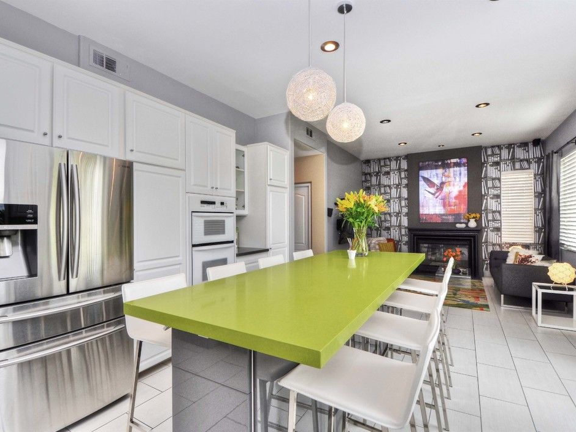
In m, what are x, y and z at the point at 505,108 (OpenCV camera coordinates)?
(3.02, -1.49, 4.12)

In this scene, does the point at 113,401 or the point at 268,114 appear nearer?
the point at 113,401

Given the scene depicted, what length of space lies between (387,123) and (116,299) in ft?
14.3

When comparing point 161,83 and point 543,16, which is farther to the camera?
point 161,83

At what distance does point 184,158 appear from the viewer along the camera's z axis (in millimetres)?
2823

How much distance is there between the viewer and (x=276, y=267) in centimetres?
219

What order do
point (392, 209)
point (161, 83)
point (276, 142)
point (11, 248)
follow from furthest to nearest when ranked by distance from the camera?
point (392, 209) > point (276, 142) > point (161, 83) > point (11, 248)

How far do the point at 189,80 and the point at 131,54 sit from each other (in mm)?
625

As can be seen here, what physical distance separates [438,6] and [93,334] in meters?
3.30

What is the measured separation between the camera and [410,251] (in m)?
6.95

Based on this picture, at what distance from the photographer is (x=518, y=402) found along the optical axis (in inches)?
78.8

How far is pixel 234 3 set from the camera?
2.15 metres

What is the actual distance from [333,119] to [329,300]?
1.67 metres

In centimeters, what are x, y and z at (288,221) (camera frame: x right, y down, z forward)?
(0, 7, 427)

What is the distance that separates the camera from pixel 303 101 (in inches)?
79.1

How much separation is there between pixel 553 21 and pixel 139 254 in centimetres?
370

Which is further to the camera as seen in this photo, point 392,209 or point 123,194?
point 392,209

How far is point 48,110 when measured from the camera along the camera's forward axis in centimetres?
190

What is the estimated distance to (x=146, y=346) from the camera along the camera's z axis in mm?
2403

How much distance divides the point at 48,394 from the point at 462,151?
7.44 meters

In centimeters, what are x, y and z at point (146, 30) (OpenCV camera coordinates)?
(-115, -151, 246)

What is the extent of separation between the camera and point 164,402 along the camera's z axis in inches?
81.5

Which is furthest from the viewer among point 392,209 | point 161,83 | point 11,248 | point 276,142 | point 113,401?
point 392,209
